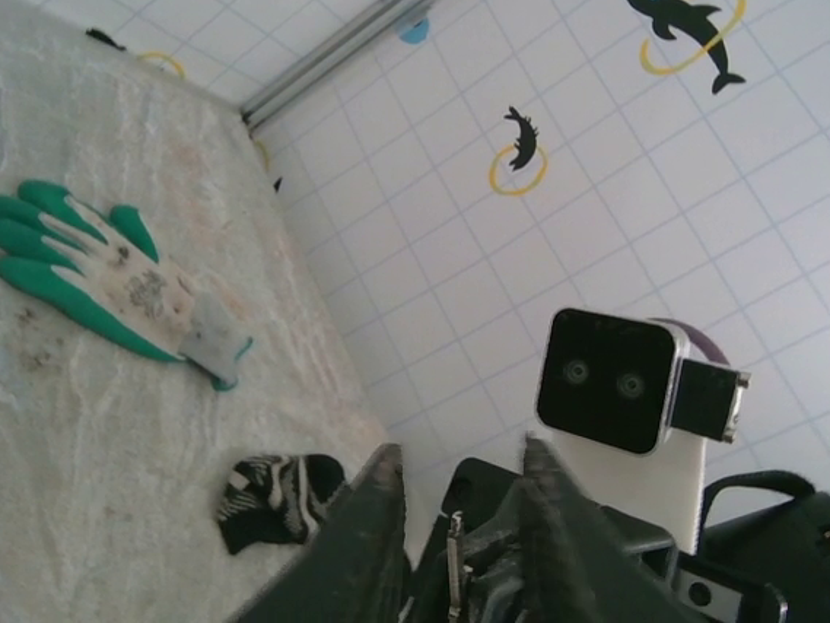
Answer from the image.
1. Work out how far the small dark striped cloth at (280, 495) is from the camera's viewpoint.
462 millimetres.
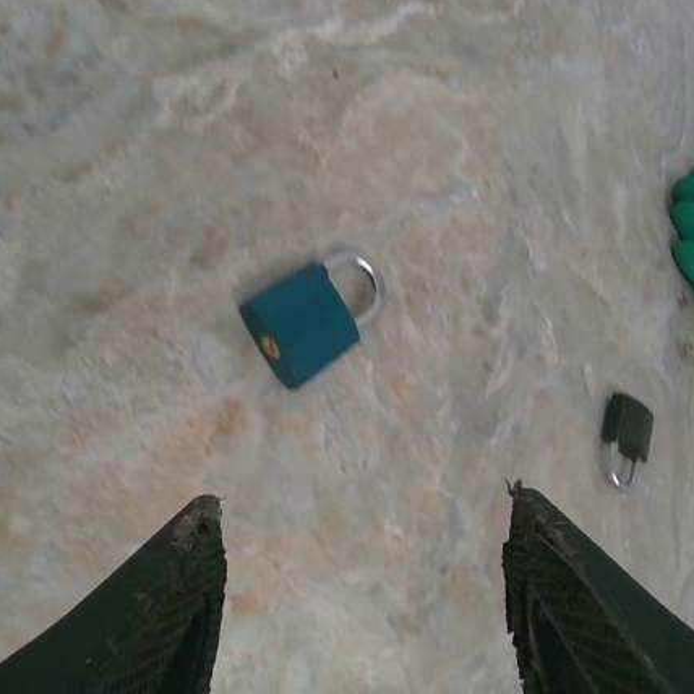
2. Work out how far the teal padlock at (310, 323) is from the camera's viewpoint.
238 millimetres.
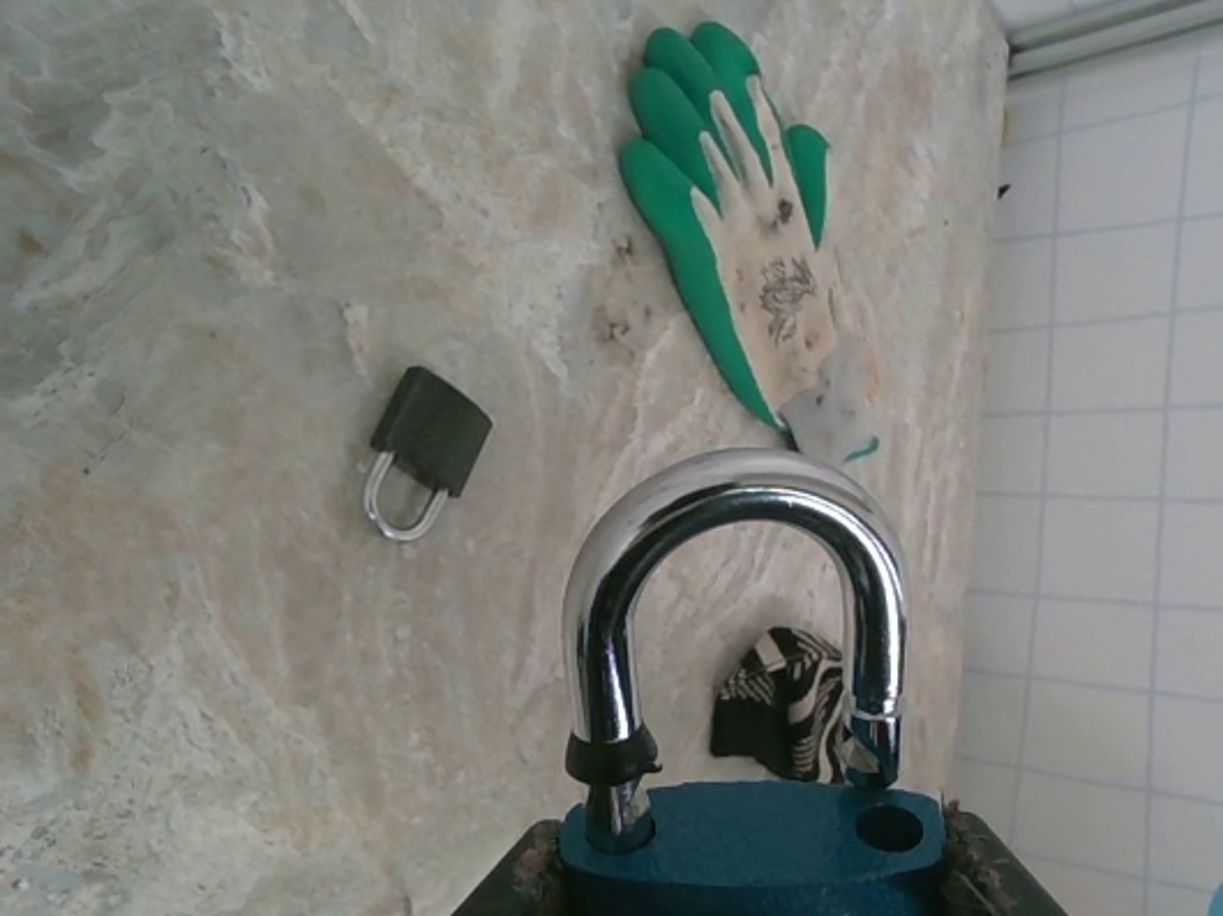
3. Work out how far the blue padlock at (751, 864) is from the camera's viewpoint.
82 millimetres.
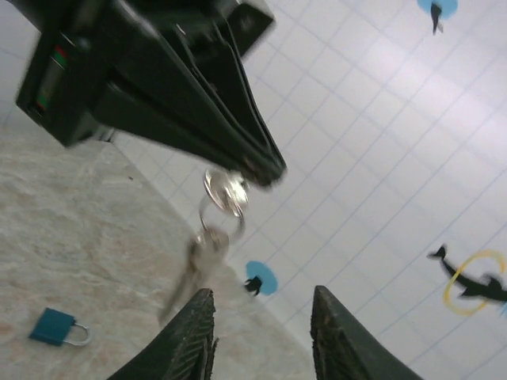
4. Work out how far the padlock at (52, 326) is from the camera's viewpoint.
347 millimetres.
